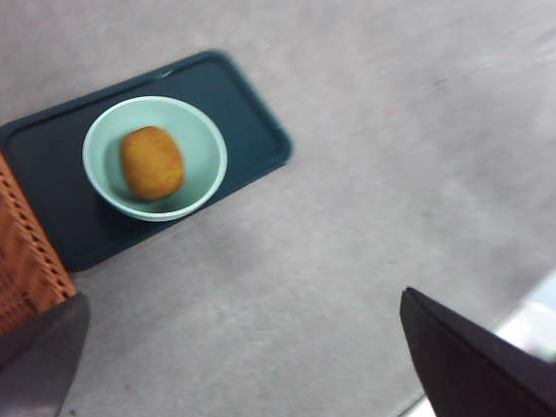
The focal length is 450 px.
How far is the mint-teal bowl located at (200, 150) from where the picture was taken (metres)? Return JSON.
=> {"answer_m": 0.435}
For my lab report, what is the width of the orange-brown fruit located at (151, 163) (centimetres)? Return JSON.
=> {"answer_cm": 5.4}
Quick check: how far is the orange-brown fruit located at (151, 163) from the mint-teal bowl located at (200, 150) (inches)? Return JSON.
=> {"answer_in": 2.2}
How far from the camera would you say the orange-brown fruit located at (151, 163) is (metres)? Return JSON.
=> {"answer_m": 0.399}
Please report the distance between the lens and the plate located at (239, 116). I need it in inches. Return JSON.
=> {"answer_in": 19.6}
